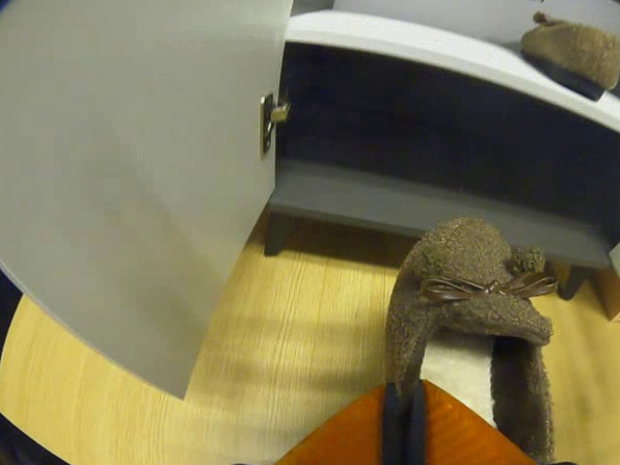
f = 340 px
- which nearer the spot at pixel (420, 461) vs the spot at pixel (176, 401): The spot at pixel (420, 461)
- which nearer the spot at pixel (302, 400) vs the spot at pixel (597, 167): The spot at pixel (302, 400)
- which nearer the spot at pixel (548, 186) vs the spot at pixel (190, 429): The spot at pixel (190, 429)
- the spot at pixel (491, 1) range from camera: 0.360 m
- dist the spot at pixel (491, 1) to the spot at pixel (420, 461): 0.638 m
